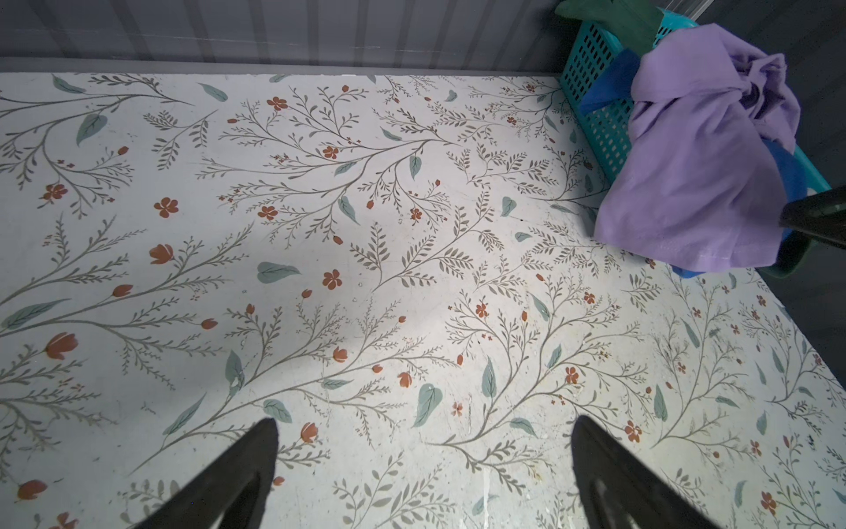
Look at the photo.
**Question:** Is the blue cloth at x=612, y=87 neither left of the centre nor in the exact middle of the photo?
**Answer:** Yes

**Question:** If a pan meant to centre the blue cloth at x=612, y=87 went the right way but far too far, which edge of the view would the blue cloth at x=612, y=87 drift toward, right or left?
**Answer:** Left

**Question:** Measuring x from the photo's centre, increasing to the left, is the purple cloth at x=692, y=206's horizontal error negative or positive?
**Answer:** Negative

